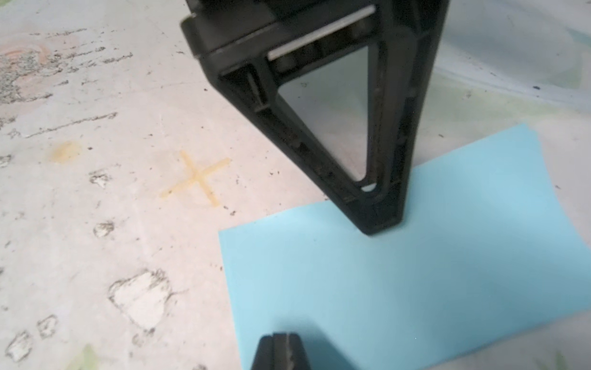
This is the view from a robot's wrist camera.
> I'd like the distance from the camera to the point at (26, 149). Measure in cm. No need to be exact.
Its depth is about 14 centimeters.
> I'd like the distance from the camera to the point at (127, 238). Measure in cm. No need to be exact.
Its depth is about 12 centimeters.
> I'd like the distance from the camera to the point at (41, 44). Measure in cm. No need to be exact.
Its depth is about 18 centimeters.
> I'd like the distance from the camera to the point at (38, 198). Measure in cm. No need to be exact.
Its depth is about 13 centimeters.
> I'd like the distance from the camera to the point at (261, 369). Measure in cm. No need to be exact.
Its depth is about 8 centimeters.
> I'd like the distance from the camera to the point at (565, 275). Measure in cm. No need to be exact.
Its depth is about 13 centimeters.
